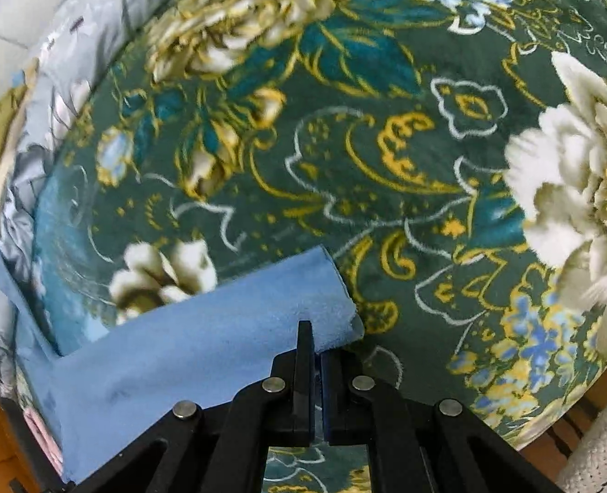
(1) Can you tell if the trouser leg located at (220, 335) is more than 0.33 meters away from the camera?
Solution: no
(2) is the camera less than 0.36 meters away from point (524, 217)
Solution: yes
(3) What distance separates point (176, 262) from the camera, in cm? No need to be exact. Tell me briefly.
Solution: The camera sees point (176, 262) at a depth of 22 centimeters.
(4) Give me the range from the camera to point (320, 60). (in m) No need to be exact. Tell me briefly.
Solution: Point (320, 60) appears at a camera distance of 0.18 meters.
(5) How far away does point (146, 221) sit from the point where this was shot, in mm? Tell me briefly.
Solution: The distance between the lens and point (146, 221) is 227 millimeters.
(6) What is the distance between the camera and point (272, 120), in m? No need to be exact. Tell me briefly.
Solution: Looking through the camera, point (272, 120) is about 0.19 meters away.
